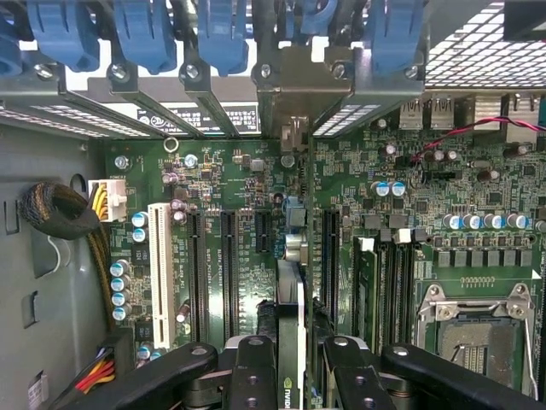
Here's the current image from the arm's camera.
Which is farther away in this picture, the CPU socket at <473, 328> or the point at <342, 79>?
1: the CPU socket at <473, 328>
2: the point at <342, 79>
1: the CPU socket at <473, 328>
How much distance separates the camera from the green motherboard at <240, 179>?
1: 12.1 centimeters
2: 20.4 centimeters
2: 20.4 centimeters
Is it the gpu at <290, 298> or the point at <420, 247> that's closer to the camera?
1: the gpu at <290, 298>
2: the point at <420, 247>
1: the gpu at <290, 298>
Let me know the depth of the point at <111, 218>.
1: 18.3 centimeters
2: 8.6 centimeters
1: 18.3 centimeters
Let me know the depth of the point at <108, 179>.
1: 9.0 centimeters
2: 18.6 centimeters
2: 18.6 centimeters
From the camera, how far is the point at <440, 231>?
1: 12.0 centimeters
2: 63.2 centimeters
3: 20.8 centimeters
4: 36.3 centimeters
3: 20.8 centimeters
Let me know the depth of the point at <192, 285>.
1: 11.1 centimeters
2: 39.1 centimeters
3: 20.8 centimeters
3: 20.8 centimeters
